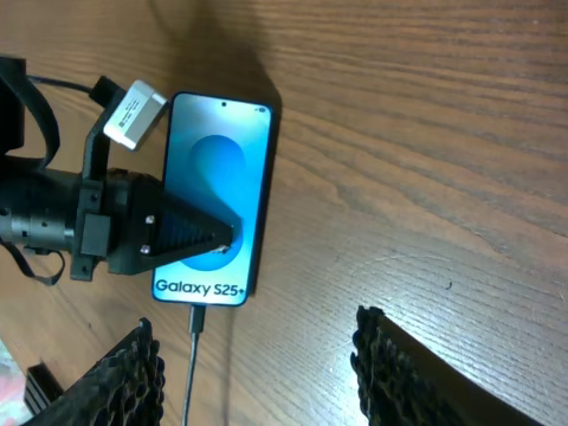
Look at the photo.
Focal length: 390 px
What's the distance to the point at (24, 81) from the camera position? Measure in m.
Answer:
0.219 m
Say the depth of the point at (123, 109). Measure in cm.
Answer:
22.9 cm
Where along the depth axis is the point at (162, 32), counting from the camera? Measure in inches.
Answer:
14.4 in
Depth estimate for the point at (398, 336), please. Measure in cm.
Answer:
8.3 cm
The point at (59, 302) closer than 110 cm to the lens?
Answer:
yep
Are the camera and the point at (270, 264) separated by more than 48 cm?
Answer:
nope
